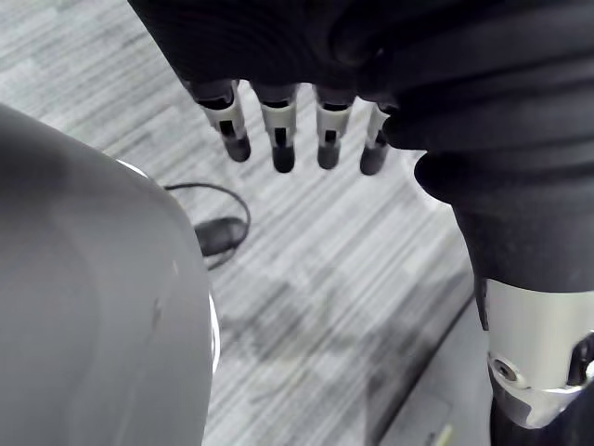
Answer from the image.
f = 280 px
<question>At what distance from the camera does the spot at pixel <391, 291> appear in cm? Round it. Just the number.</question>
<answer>65</answer>
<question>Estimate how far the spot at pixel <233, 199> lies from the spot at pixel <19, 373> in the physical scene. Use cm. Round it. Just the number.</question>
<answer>51</answer>
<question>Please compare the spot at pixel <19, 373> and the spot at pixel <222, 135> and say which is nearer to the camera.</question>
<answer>spot at pixel <19, 373></answer>
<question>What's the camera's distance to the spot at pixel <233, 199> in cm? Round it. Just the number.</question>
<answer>59</answer>
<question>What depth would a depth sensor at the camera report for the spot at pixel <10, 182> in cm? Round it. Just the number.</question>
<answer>11</answer>
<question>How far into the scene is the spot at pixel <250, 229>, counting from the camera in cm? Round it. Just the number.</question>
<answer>59</answer>
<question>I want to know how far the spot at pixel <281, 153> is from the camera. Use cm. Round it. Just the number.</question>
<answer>17</answer>
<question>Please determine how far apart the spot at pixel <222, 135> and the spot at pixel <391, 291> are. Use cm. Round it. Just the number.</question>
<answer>60</answer>
